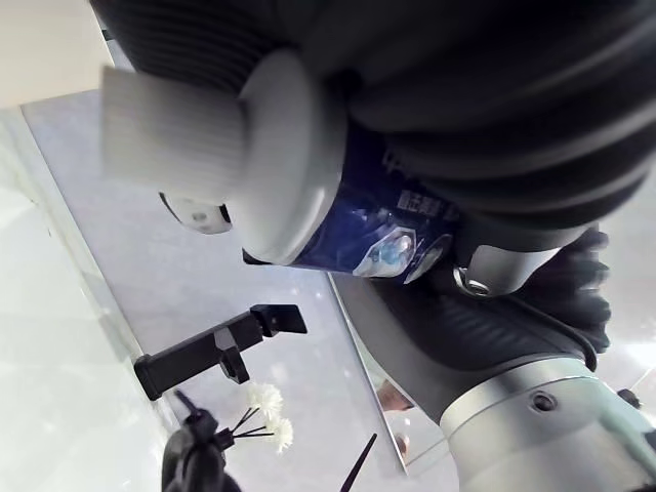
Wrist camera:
The spot at pixel x=36, y=343 lies at roughly 26.5 cm from the camera.
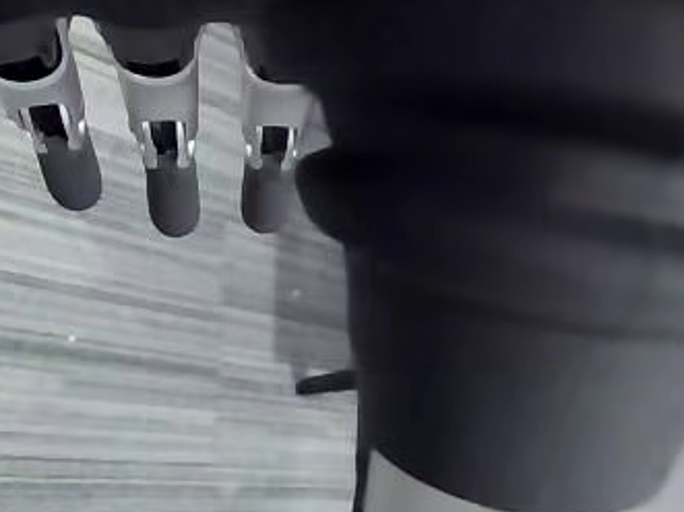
The spot at pixel x=412, y=471 lies at roughly 6.0 cm from the camera.
